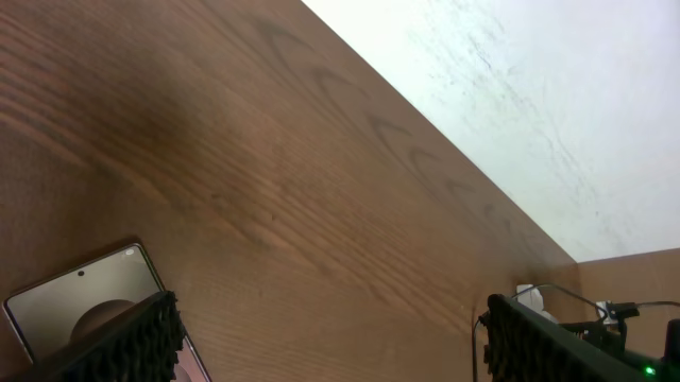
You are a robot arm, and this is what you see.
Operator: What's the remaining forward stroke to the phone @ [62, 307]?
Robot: 8.9 cm or so.
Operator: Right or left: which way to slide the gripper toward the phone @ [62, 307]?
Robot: That's left.
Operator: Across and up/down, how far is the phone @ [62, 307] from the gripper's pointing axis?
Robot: Shift 17.5 cm left and 8.7 cm down.
